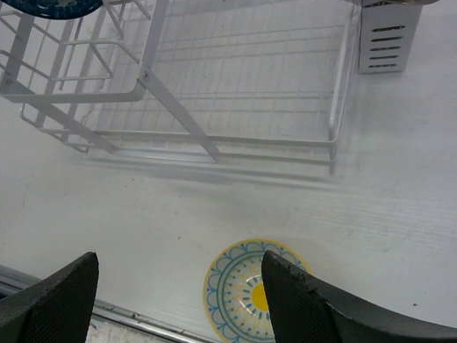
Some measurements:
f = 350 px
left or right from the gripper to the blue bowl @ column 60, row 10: Left.
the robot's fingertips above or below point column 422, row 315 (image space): Above.
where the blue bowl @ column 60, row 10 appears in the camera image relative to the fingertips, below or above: Above.
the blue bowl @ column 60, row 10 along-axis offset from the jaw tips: 8.7 inches.
